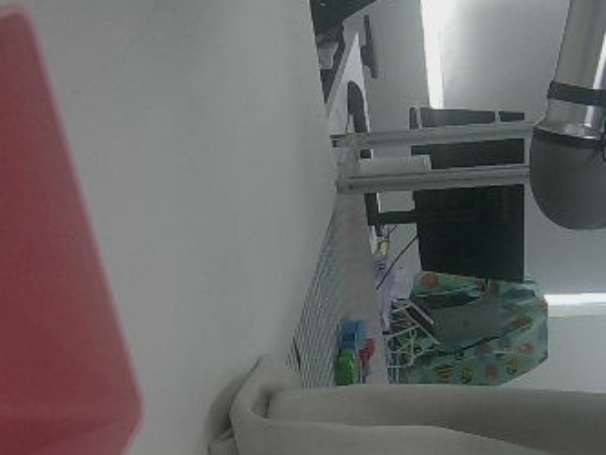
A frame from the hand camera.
Checking: how far is pixel (148, 363) from pixel (350, 182) in meters?
0.978
Next: pixel (350, 182) or pixel (230, 151), which is closer to the camera?
pixel (230, 151)
Figure out whether pixel (37, 77) or pixel (279, 272) is nearer the camera.
pixel (37, 77)
need distance pixel (37, 77) to pixel (279, 272)
Answer in meters.
0.817
Report the depth value at pixel (224, 259). Answer in meters.
0.972
